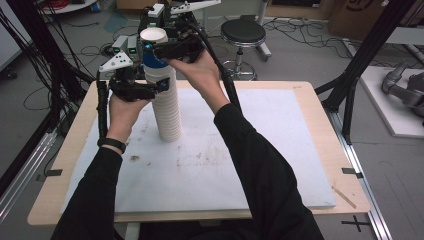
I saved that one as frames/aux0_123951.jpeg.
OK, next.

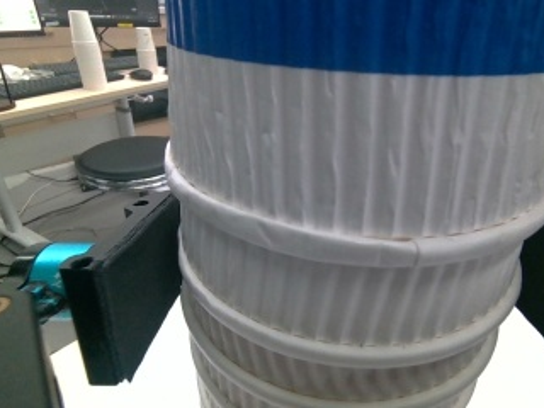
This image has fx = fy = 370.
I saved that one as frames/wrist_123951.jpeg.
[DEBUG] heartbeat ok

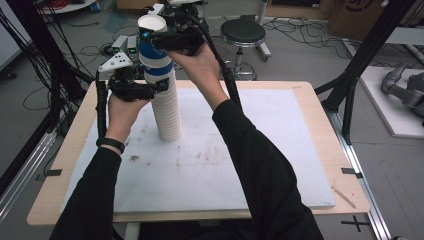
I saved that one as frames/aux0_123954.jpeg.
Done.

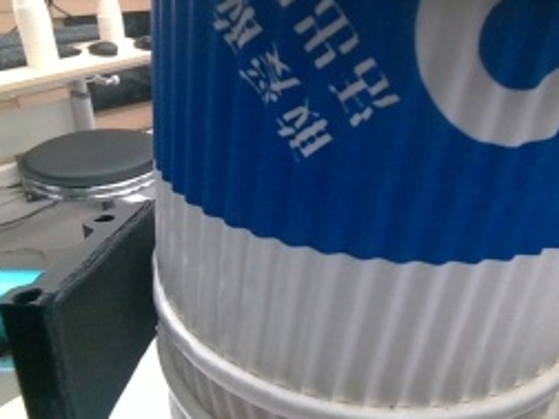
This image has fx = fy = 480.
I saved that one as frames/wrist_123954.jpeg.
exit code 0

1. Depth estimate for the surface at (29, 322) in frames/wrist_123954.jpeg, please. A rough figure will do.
6 cm.
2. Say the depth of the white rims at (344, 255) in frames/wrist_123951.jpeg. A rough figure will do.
5 cm.
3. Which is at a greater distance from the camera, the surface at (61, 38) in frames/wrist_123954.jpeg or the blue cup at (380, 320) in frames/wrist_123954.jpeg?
The surface at (61, 38) in frames/wrist_123954.jpeg.
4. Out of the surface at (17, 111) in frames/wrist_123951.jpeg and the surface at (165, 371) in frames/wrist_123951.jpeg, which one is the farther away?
The surface at (17, 111) in frames/wrist_123951.jpeg.
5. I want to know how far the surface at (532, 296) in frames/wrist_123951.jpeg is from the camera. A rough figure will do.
8 cm.
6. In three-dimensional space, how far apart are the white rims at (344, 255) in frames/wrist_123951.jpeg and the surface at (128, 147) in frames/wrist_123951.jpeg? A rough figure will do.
122 cm.
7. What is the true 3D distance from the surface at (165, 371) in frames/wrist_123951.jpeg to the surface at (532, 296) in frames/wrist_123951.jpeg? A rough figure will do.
35 cm.
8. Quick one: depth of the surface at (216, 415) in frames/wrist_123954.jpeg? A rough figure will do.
6 cm.
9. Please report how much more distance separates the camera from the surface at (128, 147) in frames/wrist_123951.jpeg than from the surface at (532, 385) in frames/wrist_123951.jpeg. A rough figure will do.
84 cm.
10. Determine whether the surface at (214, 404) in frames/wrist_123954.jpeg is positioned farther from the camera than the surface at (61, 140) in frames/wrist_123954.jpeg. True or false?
False.
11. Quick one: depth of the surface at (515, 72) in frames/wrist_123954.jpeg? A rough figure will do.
4 cm.
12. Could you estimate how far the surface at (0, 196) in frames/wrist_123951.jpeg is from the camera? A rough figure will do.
149 cm.
